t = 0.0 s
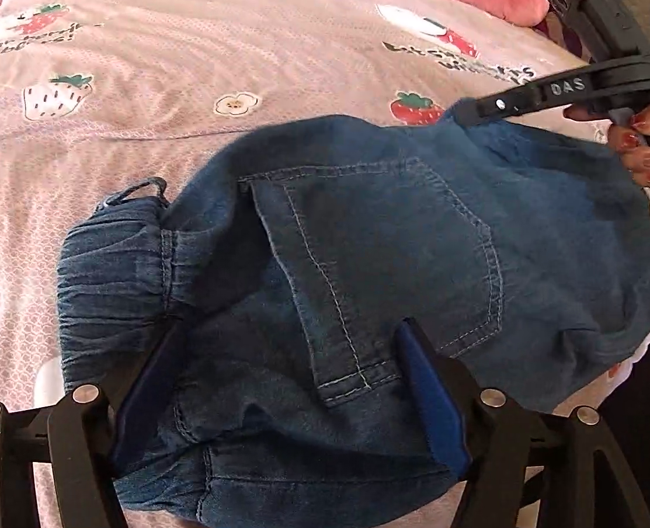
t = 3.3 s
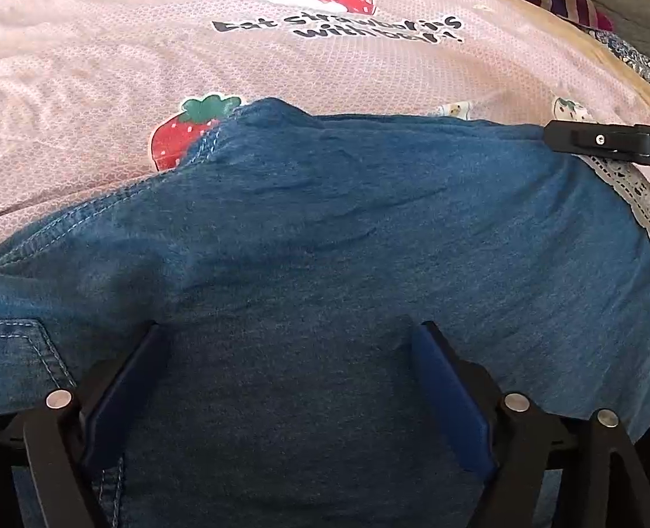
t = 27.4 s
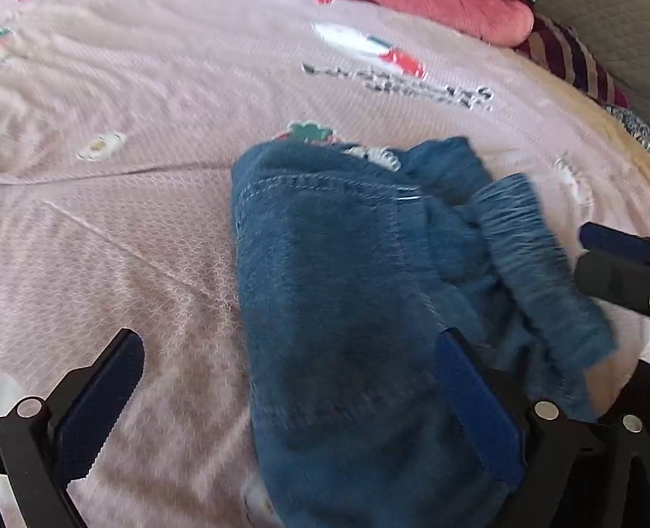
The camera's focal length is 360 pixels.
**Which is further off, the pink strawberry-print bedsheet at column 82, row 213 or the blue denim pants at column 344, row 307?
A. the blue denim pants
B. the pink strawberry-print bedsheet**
B

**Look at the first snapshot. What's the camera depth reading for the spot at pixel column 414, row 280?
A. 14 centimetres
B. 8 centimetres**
A

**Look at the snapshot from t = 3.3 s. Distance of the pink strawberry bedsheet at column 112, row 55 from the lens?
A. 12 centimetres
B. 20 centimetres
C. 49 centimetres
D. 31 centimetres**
B

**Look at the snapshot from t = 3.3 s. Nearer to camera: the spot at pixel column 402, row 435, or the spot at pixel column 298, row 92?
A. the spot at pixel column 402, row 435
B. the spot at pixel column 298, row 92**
A

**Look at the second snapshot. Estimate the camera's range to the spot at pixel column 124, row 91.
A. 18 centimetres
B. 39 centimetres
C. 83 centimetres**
A

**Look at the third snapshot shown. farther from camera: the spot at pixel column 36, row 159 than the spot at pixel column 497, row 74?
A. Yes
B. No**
B

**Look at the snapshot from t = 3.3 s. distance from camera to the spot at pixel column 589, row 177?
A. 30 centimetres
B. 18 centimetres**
B

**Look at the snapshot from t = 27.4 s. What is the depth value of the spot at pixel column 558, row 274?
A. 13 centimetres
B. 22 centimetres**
A

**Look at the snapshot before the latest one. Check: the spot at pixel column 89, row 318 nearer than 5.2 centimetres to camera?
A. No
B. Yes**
A

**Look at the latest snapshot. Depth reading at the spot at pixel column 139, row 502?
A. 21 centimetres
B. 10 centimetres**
B

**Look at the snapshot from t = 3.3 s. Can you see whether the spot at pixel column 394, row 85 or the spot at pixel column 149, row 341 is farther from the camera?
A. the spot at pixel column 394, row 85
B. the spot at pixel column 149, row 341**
A

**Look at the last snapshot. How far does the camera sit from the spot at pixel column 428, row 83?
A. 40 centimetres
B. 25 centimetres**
A

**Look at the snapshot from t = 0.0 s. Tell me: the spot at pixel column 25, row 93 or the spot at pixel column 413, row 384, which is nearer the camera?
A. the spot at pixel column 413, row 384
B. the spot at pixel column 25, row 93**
A

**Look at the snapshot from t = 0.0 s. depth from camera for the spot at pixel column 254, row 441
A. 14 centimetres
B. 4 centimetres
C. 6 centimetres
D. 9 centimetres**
D

